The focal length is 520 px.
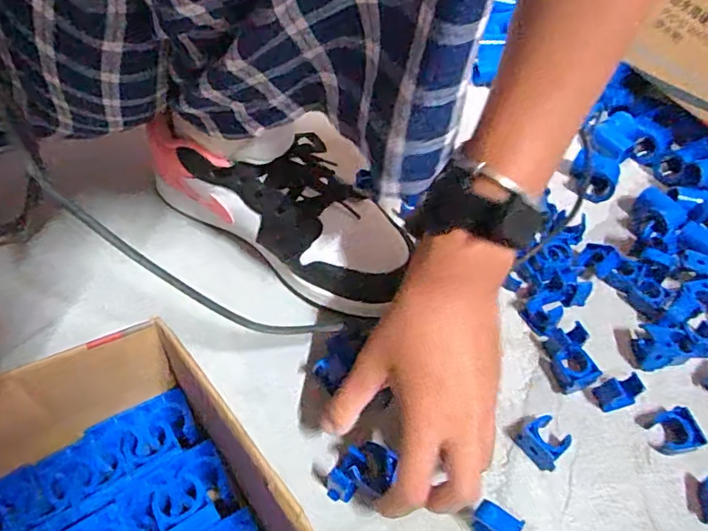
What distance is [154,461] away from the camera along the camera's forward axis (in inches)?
10.85

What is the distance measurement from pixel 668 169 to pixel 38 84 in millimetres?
537

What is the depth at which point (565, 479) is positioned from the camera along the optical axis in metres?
0.332

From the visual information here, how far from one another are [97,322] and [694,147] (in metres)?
0.559

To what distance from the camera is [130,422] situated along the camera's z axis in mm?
286

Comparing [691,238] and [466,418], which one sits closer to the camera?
[466,418]

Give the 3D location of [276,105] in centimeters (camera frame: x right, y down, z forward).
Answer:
(-4.3, -9.0, 29.4)

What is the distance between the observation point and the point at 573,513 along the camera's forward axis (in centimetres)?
32.1

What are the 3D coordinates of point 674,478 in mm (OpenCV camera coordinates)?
(211, 140, 339)

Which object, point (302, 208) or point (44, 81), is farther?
point (302, 208)

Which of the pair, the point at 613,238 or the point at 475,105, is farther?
the point at 613,238

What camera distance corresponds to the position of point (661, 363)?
1.257 feet

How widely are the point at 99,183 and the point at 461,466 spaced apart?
0.368 meters

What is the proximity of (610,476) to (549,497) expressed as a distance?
0.046 meters

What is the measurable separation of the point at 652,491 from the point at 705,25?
0.408 metres

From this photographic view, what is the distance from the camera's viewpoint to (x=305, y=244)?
1.245ft

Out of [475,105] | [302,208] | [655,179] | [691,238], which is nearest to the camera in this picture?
[475,105]

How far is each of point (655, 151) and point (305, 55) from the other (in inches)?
17.05

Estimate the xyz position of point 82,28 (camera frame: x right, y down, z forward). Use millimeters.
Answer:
(-125, -109, 244)

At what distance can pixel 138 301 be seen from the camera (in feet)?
1.308

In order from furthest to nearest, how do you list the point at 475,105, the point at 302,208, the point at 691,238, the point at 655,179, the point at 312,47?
the point at 655,179
the point at 691,238
the point at 302,208
the point at 475,105
the point at 312,47

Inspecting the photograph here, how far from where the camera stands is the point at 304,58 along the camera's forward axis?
0.253 metres

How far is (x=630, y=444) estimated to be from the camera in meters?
0.351
